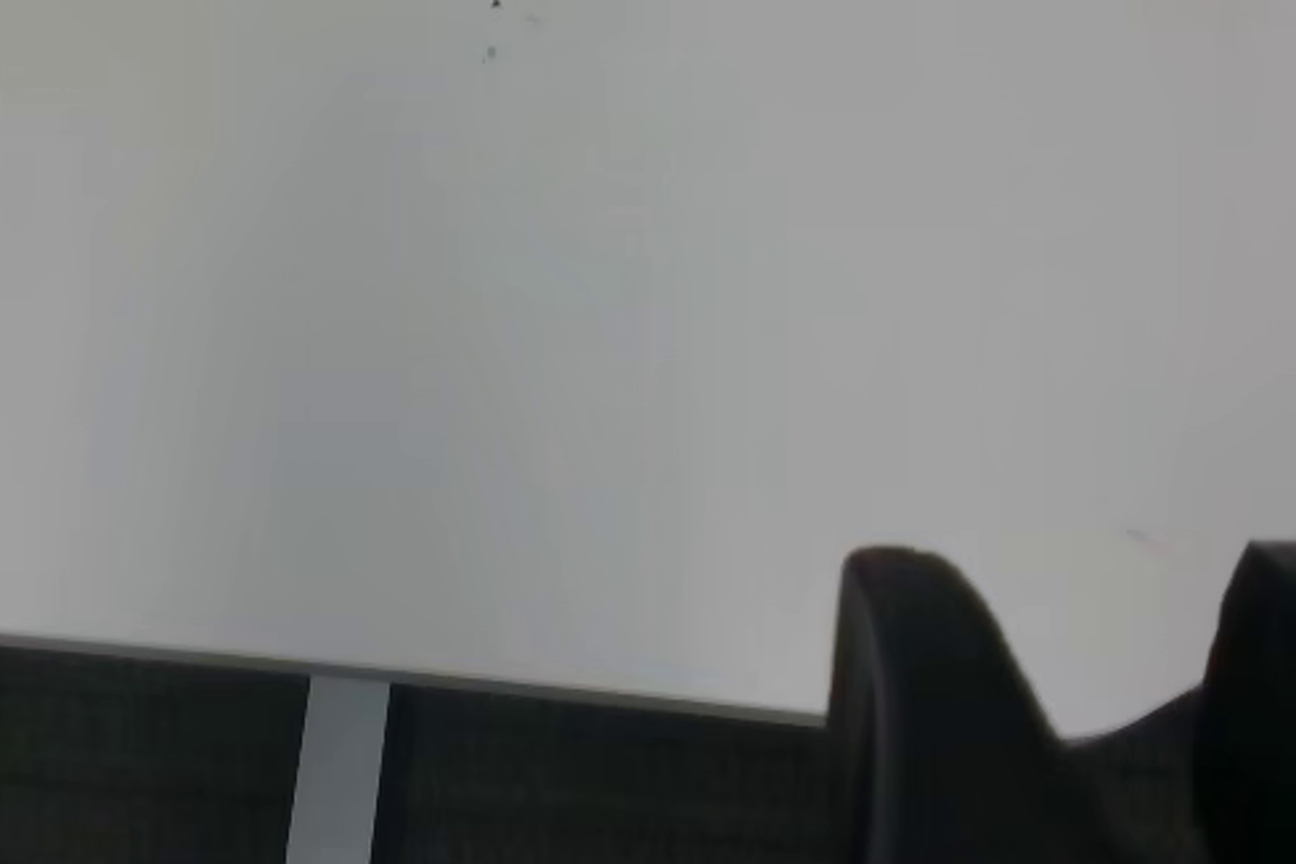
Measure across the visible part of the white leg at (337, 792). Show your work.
Real span ≈ 6.4 cm
Edges: (296, 788), (378, 797)
Apparent span = √((378 - 296)² + (797 - 788)²) = 82 px
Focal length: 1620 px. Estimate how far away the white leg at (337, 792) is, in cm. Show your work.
Distance = focal length · real span / apparent span = 1620 · 6.4 / 82 = 126.4 cm
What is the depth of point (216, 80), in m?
0.556
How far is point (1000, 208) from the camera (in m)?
0.528
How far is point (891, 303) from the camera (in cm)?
51.4
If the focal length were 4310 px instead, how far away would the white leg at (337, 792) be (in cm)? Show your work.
Distance = focal length · real span / apparent span = 4310 · 6.4 / 82 = 336.4 cm
